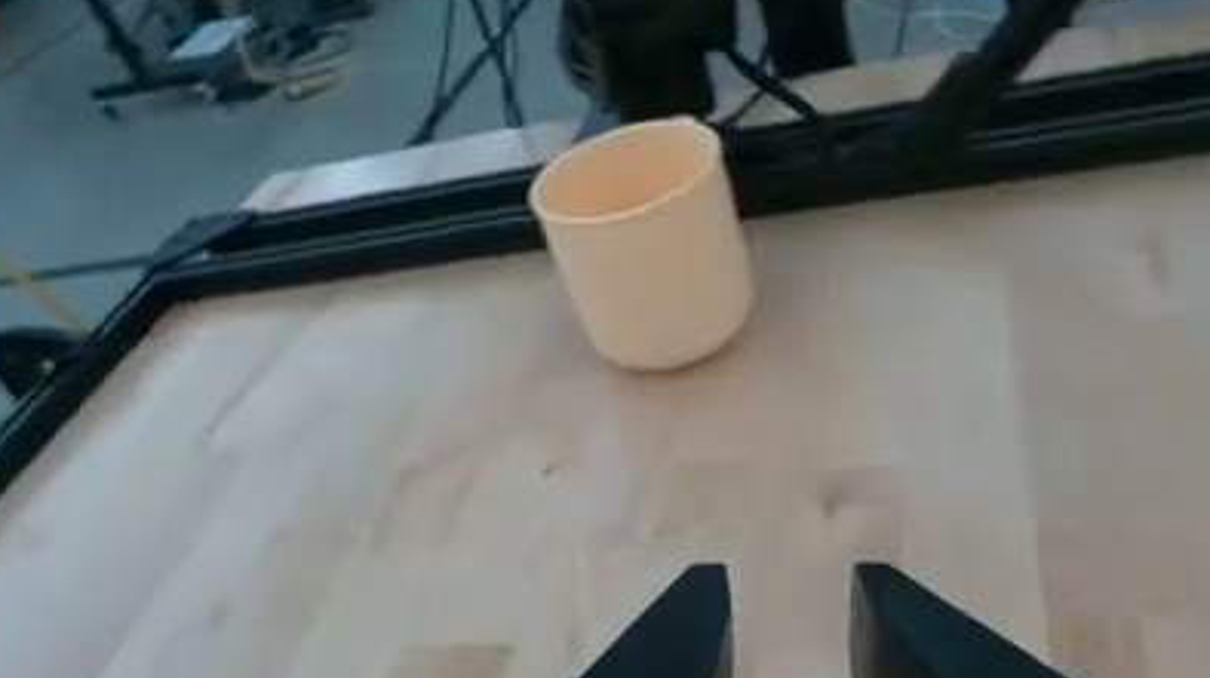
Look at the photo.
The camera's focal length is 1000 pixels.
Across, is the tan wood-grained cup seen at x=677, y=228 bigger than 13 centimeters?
no
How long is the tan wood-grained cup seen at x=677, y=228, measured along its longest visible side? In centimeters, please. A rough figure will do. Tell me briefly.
Probably 11 centimeters.
